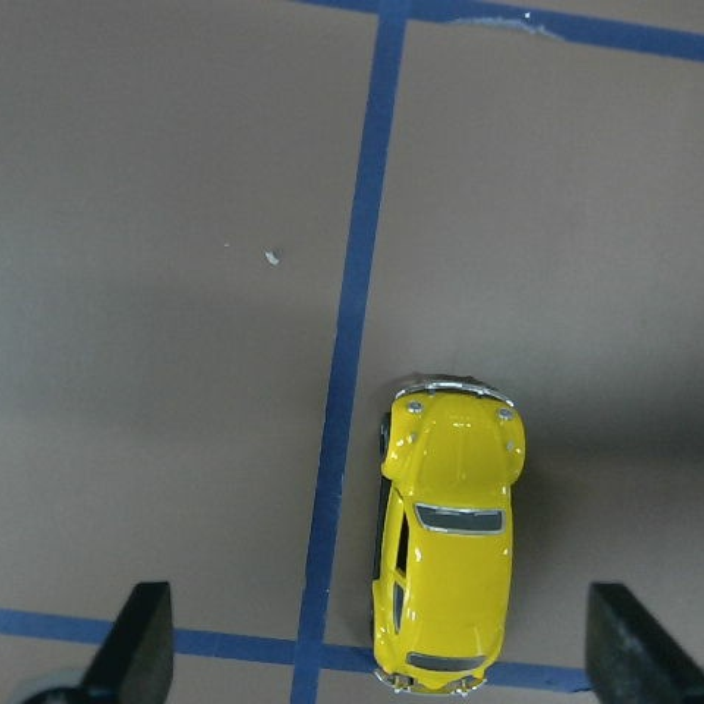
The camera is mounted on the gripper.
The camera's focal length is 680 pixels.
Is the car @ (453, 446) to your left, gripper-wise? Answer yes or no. No
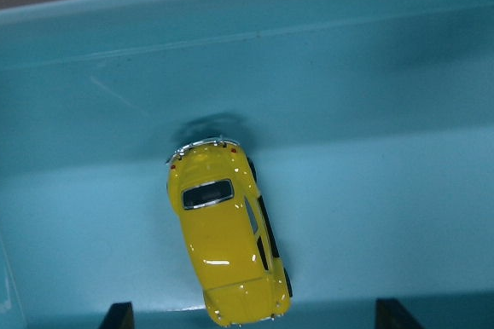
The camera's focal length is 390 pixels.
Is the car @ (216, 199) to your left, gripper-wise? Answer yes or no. Yes
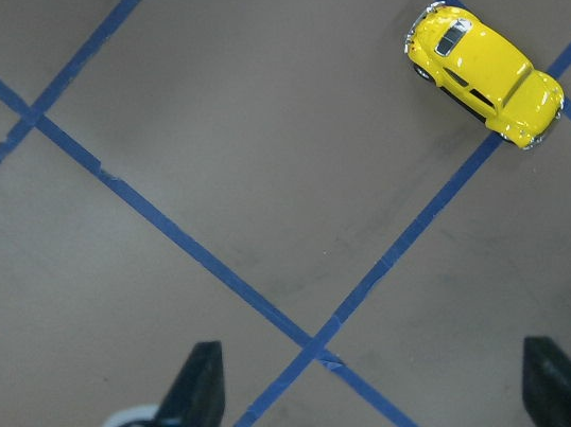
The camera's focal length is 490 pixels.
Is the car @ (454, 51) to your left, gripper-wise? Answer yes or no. No
